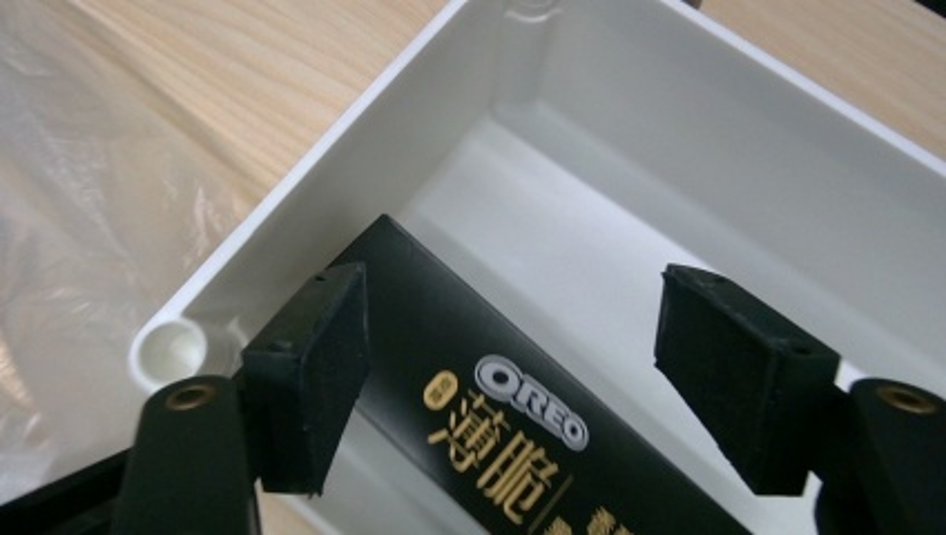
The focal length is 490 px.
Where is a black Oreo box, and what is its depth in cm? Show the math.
Position in the image: (507, 431)
Edge pixels: (452, 495), (563, 370)
Size in the image = √((563 − 452)² + (495 − 370)²) = 167 px
Real size ≈ 5.4 cm
Depth = focal length × real size / size in the image = 490 × 5.4 / 167 = 15.8 cm
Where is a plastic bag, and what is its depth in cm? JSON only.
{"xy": [123, 206], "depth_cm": 21.5}
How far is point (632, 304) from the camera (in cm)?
21.8
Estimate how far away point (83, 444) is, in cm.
18.8
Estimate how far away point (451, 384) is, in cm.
16.0
